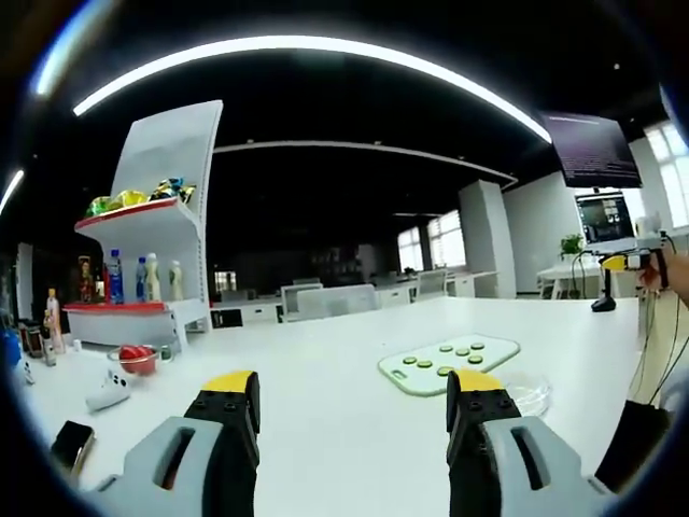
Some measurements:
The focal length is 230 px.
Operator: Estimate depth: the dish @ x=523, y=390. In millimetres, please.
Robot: 219 millimetres
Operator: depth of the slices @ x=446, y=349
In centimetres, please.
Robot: 45.2 centimetres
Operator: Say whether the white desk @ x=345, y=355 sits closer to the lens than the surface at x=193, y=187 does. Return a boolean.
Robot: True
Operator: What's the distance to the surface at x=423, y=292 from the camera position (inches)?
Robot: 107.4 inches
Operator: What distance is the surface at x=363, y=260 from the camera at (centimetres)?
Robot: 447.9 centimetres
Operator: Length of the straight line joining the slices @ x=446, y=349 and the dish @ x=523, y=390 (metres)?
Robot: 0.236 metres
